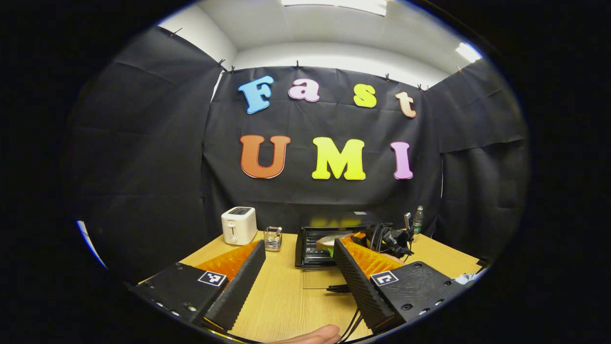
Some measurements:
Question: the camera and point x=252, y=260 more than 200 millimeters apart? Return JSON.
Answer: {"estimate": false}

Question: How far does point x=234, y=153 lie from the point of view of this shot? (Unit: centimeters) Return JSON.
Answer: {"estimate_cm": 86.3}

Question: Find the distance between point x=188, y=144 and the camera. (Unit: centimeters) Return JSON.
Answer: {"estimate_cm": 68.3}

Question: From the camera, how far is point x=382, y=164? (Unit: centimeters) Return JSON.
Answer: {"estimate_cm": 90.0}

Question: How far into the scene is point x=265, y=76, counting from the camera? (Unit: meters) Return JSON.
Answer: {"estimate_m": 0.925}

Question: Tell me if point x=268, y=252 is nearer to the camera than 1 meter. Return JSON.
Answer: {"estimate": true}

